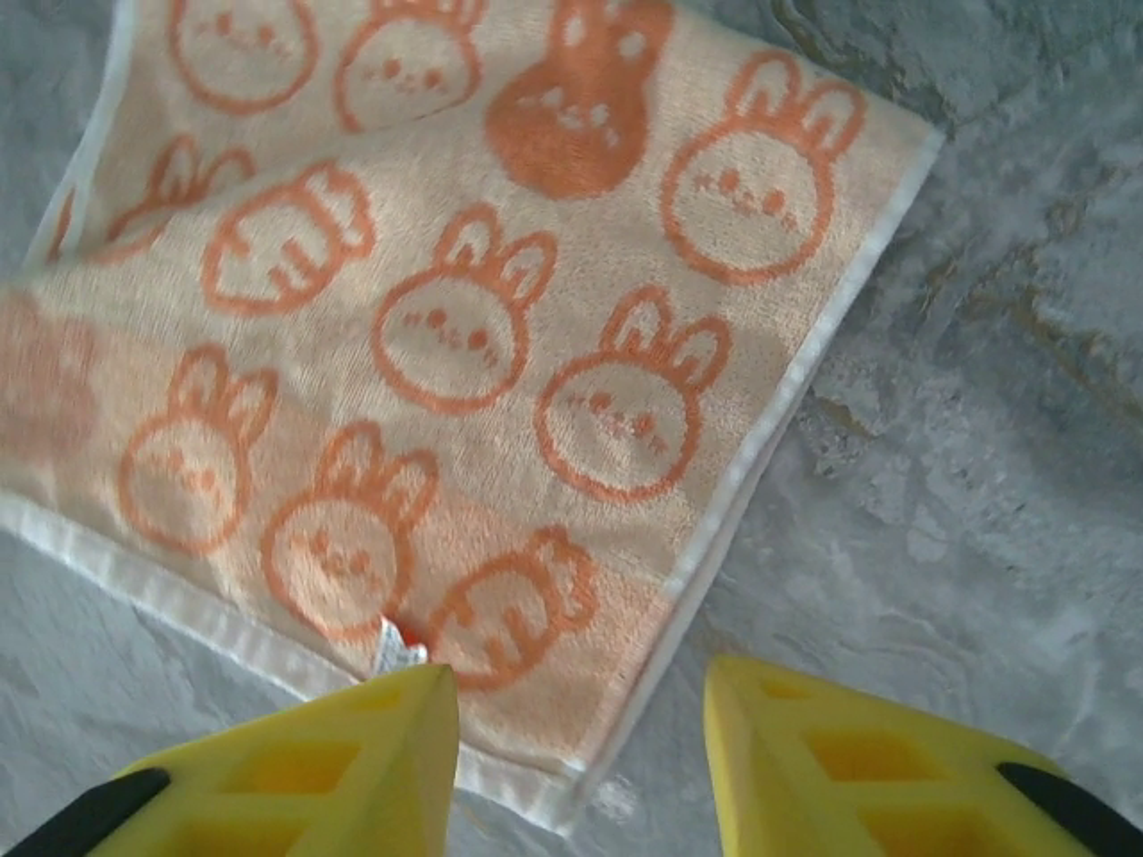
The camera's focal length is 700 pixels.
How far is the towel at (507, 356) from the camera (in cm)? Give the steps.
Real size: about 25.6 cm
Opposite edges: (86, 133), (752, 486)
Size in the image = sqrt((752 - 86)^2 + (486 - 133)^2) = 754 px
Distance = focal length * real size / size in the image = 700 * 25.6 / 754 = 23.8 cm
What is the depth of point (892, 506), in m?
0.207
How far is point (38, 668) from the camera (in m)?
0.236
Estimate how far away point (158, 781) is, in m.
0.063
